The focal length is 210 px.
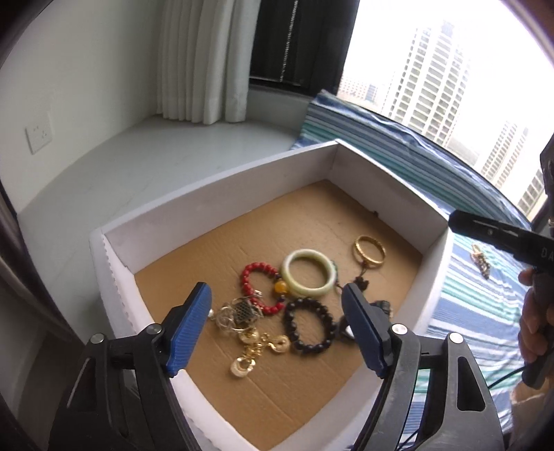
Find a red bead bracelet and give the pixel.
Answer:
(258, 288)

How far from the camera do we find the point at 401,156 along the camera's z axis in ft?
1.855

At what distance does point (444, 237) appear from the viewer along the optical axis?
11.41 inches

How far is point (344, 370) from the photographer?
0.214 meters

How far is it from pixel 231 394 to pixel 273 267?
17.7cm

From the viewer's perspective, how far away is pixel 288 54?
0.600 m

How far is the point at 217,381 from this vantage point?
18.8 cm

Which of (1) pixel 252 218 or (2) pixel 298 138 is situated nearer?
(1) pixel 252 218

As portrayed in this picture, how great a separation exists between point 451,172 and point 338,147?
0.471 meters

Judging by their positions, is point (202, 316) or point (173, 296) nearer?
point (202, 316)

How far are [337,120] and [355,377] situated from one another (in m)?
0.660

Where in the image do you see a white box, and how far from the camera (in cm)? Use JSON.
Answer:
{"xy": [222, 194], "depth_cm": 29.5}

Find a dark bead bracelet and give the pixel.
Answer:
(310, 324)

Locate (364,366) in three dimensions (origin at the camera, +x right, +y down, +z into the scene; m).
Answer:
(0.110, 0.168, 0.207)

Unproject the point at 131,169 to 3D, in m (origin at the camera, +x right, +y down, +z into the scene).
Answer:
(-0.358, -0.151, 0.429)

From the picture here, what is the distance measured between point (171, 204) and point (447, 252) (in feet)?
1.301

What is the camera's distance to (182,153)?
1.624 ft

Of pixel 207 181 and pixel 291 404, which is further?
pixel 207 181

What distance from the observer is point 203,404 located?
15.0 centimetres

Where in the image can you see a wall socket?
(39, 134)

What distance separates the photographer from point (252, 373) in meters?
0.202
